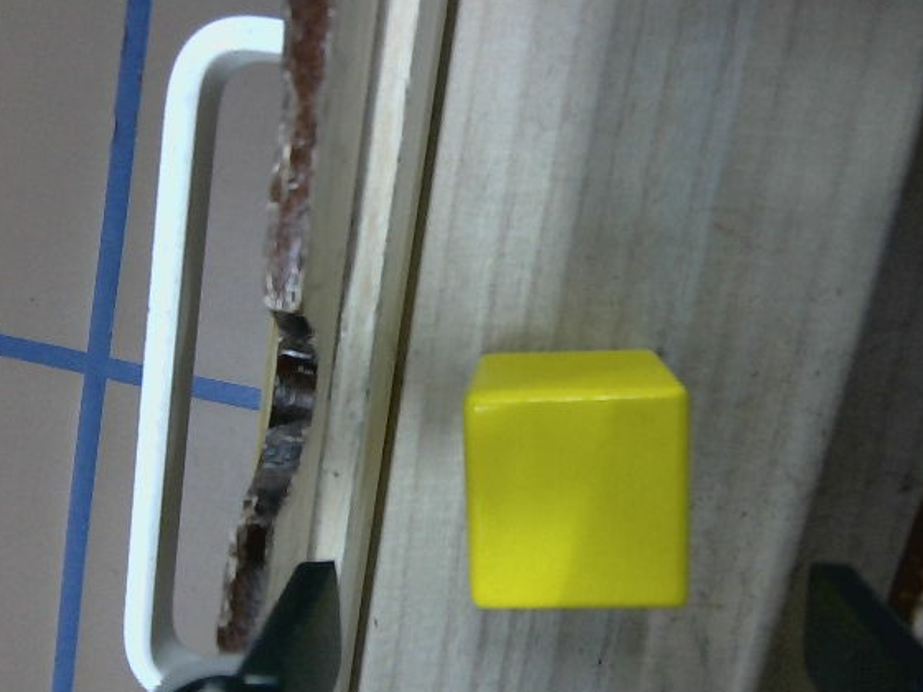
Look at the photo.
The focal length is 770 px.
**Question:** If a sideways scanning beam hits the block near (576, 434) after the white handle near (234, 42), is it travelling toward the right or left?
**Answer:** right

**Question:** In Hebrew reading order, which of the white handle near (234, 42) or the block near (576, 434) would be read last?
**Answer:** the white handle

